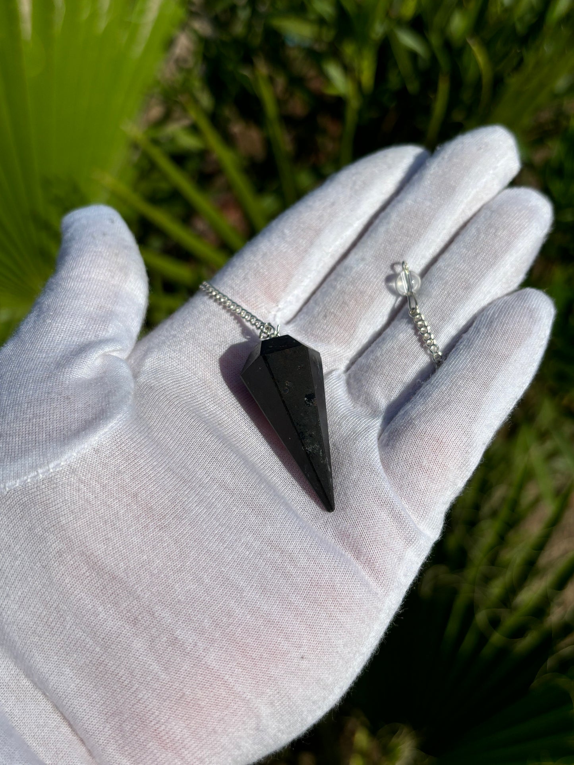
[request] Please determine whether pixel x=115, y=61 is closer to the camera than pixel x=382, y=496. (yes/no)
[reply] No.
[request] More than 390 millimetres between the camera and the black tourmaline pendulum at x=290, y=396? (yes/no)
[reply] No.
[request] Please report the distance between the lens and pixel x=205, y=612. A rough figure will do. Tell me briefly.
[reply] About 177 millimetres.
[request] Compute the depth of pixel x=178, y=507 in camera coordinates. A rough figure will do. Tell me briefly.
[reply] 185 millimetres or so.
